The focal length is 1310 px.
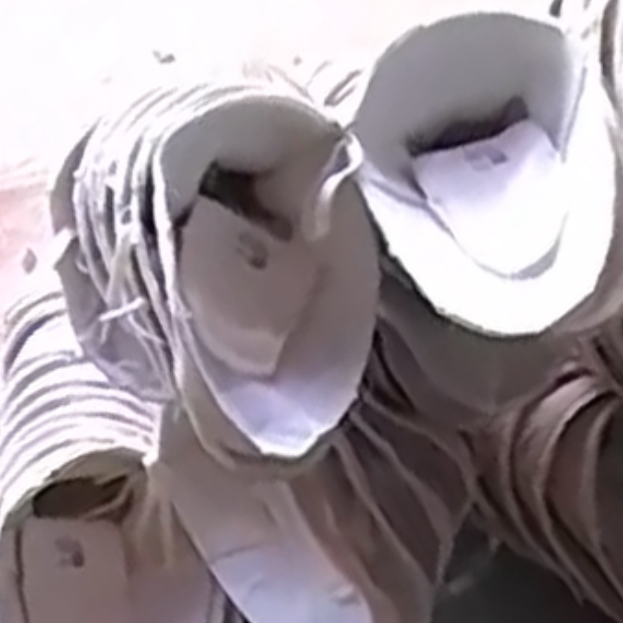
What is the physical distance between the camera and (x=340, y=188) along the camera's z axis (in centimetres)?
76.4

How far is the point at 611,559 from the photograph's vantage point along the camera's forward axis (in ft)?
3.08

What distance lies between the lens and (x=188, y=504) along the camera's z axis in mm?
909

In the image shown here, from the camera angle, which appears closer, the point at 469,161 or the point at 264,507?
the point at 469,161

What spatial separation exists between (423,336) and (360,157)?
5.05 inches

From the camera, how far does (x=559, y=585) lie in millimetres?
972

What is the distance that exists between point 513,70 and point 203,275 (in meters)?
0.25

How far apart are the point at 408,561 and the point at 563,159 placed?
0.898 ft

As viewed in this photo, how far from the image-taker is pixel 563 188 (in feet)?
2.47

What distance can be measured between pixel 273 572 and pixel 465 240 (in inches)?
11.06

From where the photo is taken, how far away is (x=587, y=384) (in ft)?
3.23

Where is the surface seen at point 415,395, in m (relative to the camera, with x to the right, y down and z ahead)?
(0.071, 0.058, 0.895)

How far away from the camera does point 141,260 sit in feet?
2.32

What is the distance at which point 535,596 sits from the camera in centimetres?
97.8

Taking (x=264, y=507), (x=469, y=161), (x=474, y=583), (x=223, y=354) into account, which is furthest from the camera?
(x=474, y=583)

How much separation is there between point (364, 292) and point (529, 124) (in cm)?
14.4

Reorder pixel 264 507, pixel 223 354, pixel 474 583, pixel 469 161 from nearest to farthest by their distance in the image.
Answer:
pixel 223 354, pixel 469 161, pixel 264 507, pixel 474 583

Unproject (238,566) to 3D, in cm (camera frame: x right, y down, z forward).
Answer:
(-5.0, 17.5, 88.5)

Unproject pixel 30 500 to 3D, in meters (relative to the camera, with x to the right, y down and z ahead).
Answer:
(-0.193, 0.130, 0.891)

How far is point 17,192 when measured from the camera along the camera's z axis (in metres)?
1.51

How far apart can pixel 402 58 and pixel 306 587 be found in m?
0.35

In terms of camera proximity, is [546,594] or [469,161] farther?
[546,594]

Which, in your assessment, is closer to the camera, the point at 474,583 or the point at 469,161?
the point at 469,161
